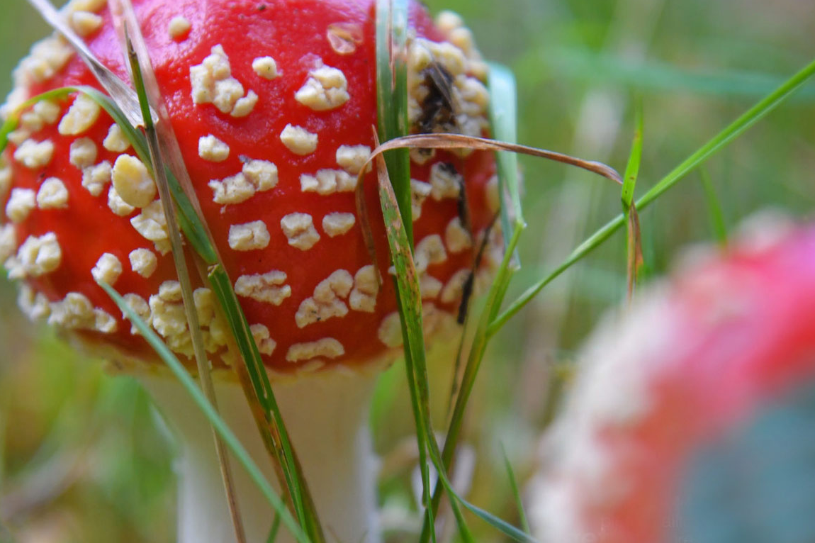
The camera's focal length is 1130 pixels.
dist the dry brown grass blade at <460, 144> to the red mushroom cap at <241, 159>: 3.2 cm
